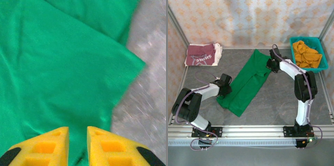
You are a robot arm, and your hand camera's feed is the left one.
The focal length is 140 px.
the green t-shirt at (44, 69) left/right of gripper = left
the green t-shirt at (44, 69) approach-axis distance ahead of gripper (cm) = 10
